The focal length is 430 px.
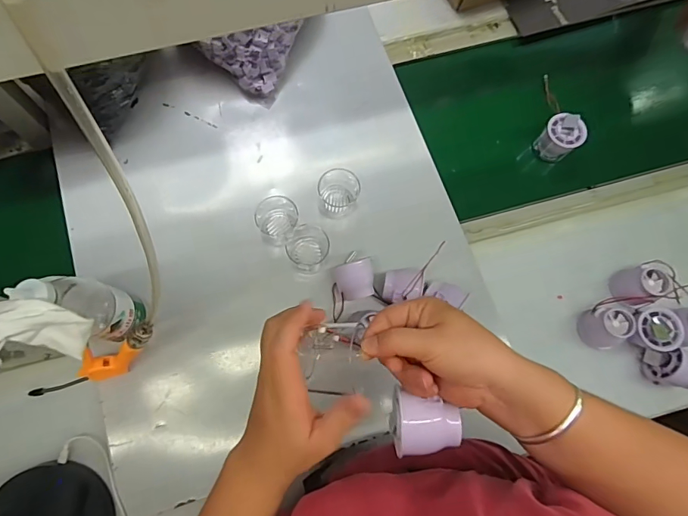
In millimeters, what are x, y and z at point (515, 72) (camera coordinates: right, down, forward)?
(291, -320, 767)

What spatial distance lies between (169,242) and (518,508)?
0.485m

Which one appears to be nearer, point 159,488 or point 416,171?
point 159,488

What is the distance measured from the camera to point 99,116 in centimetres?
60.3

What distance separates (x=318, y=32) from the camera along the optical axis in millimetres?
704

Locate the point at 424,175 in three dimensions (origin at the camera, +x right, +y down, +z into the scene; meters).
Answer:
(0.118, -0.124, 0.656)

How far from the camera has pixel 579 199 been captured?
718mm

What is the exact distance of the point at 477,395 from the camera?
1.100 ft

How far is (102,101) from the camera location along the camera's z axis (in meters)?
0.600

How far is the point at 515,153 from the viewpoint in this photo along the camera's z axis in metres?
0.790

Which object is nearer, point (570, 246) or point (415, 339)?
point (415, 339)

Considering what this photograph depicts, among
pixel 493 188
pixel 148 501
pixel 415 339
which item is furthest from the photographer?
pixel 493 188

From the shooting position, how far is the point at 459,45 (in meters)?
0.775

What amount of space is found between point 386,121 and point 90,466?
25.35 inches

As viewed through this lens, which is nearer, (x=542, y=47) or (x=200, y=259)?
(x=200, y=259)

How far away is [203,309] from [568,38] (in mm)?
740

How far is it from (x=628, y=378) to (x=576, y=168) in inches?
13.82

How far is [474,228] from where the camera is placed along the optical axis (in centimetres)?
69.3

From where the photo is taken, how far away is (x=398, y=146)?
0.665 m

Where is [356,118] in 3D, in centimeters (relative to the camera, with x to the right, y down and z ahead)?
(1.7, -21.9, 67.8)

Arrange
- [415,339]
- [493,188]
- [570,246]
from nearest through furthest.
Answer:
[415,339] → [570,246] → [493,188]

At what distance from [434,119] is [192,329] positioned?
1.808 ft

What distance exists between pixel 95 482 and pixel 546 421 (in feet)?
1.790
